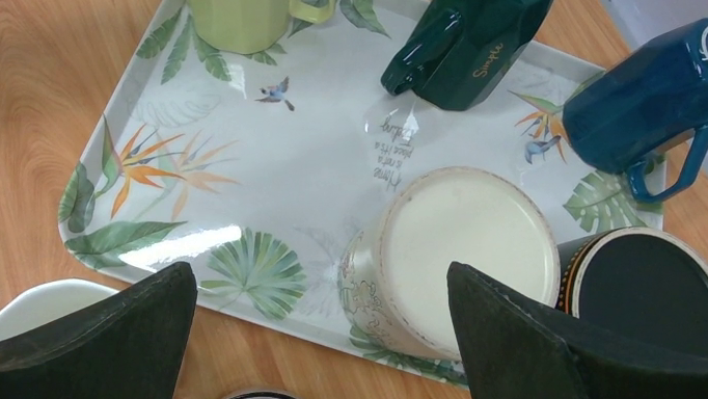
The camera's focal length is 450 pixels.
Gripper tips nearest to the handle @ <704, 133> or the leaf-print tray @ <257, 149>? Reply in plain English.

Among the handle @ <704, 133> and the leaf-print tray @ <257, 149>, the end effector's fingertips are closer to the leaf-print tray.

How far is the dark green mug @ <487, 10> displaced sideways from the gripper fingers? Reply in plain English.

For the fingers to line up with the dark green mug @ <487, 10>, the hand should shift 11 cm right.

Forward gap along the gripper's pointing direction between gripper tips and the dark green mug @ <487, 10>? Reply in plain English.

In the pointing direction, the distance still to close between the jaws and the dark green mug @ <487, 10> is 21 cm.

